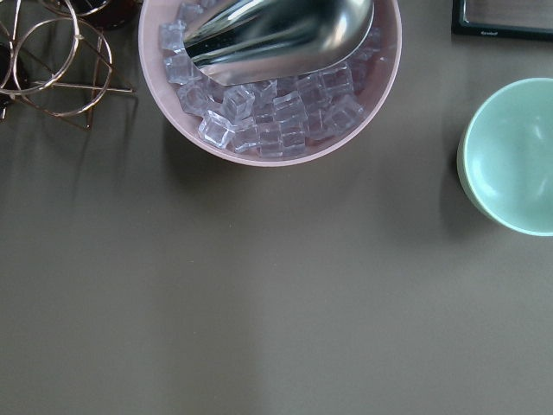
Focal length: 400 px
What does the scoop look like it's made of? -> It seems to be made of shiny, polished metal.
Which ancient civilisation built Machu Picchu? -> Machu Picchu was built by the Inca in the 15th century.
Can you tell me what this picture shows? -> It shows a grey surface seen from above, with a pink bowl of clear ice-like cubes and a metal scoop, a pale green bowl, a wire rack and part of a dark-edged object along the top and sides.
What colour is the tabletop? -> The tabletop is a plain grey.
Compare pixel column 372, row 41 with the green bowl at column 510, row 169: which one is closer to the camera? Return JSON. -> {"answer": "pixel column 372, row 41"}
